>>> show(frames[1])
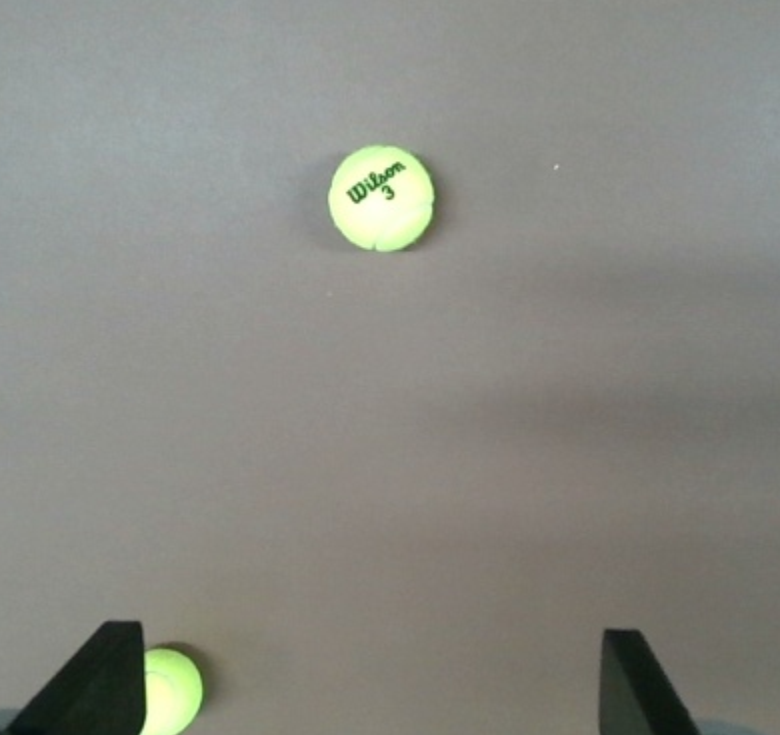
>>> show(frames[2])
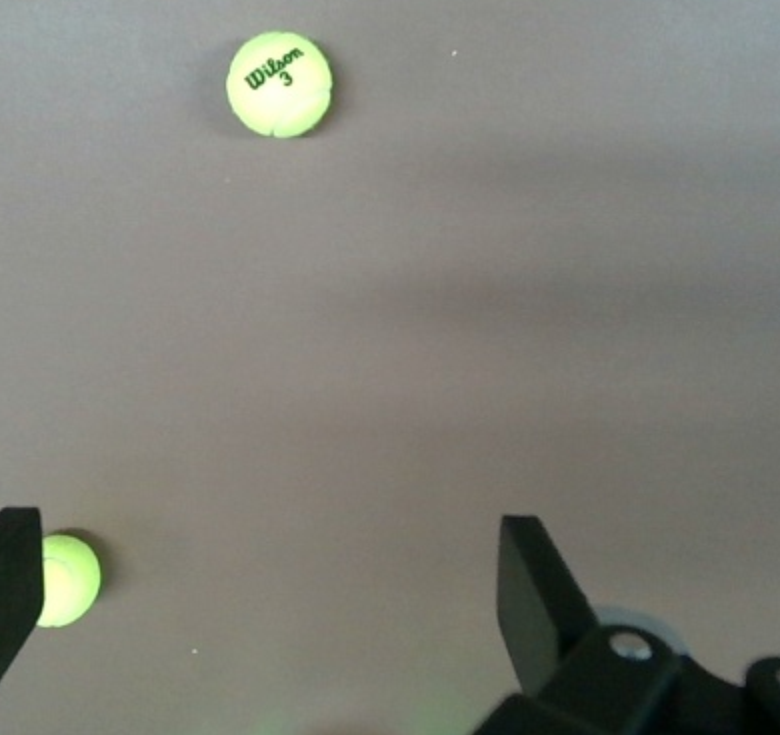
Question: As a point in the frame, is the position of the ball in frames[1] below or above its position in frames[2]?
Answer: Below.

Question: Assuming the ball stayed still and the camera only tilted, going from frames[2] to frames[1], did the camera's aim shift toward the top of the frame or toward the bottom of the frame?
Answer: Toward the top of the frame.

